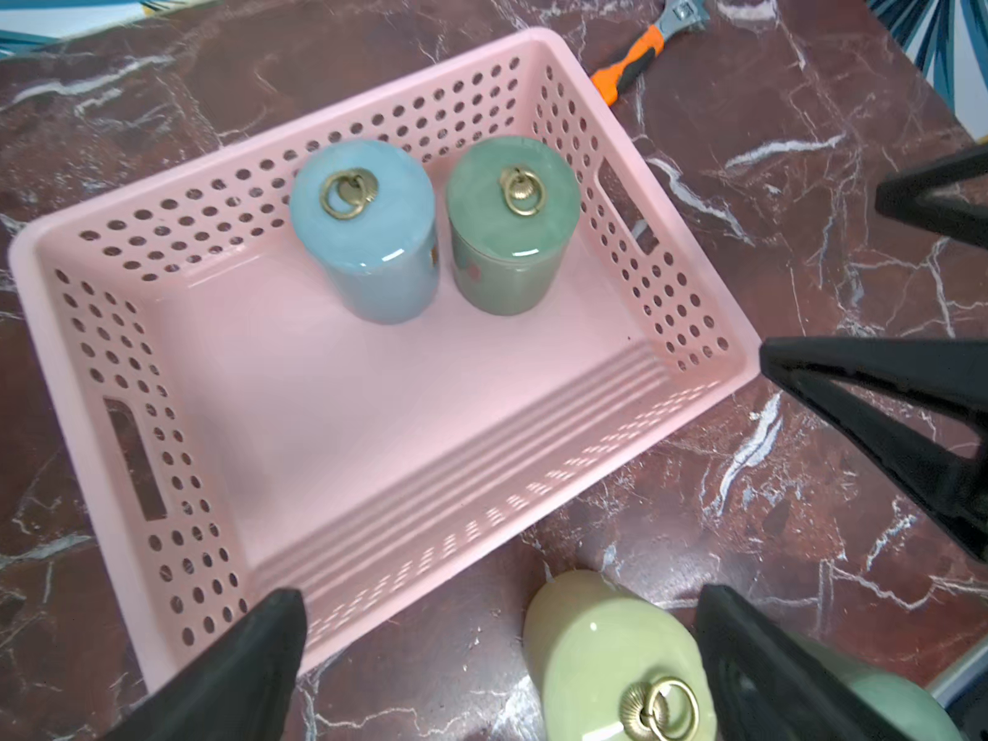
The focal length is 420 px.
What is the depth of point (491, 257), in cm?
23.8
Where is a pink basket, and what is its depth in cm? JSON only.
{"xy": [309, 449], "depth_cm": 28.2}
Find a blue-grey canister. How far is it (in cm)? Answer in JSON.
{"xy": [362, 196], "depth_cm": 22.0}
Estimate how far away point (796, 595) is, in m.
0.29
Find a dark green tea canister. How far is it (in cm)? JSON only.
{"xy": [510, 186], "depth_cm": 23.3}
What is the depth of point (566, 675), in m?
0.19
